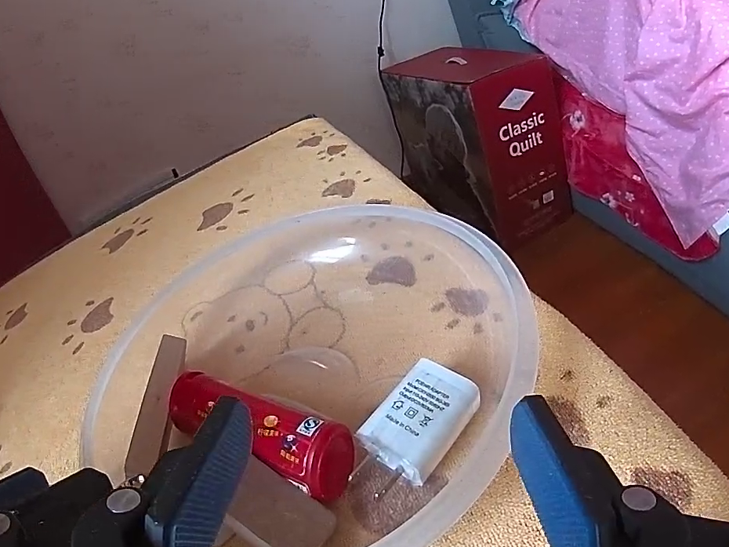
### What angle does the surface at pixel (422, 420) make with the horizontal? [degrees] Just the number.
6

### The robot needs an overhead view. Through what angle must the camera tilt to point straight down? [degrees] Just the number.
54

